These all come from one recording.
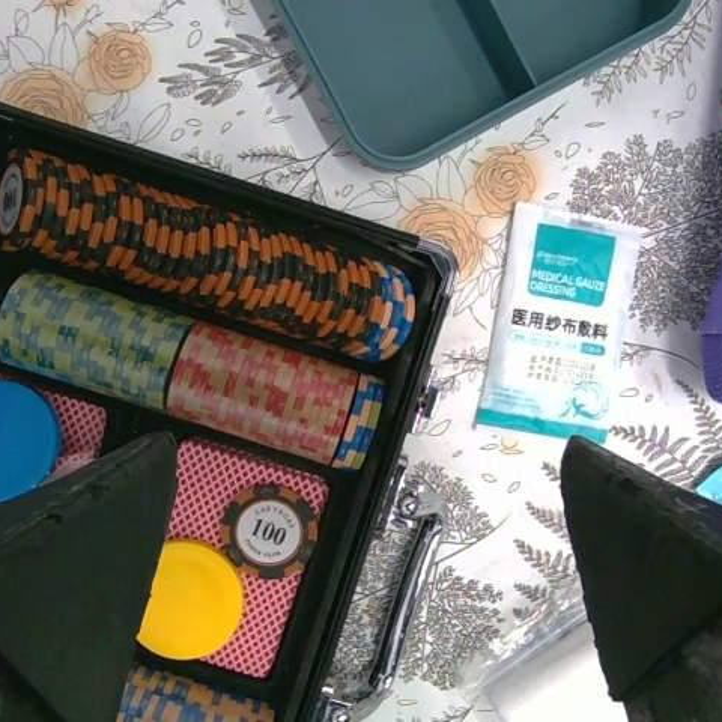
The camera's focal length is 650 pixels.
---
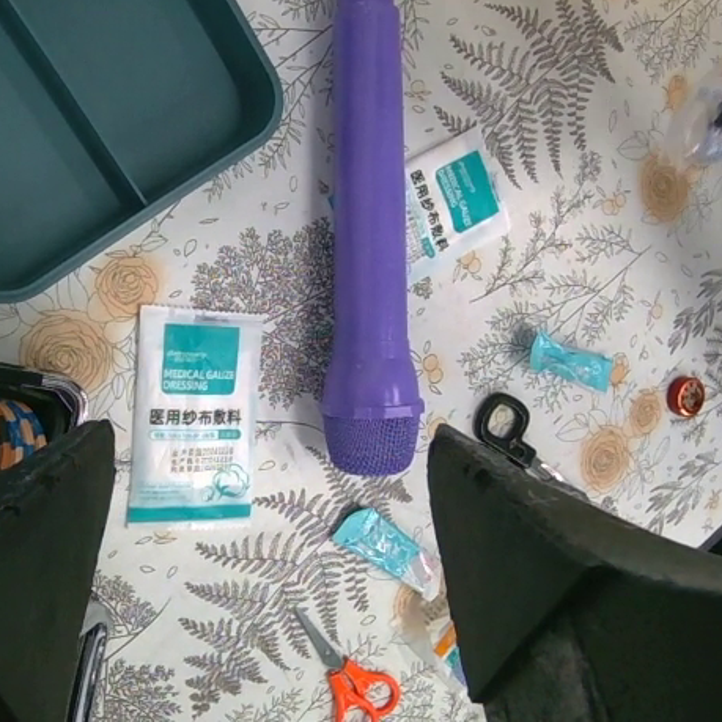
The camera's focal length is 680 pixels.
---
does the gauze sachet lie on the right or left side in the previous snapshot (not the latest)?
Right
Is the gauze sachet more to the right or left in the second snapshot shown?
Left
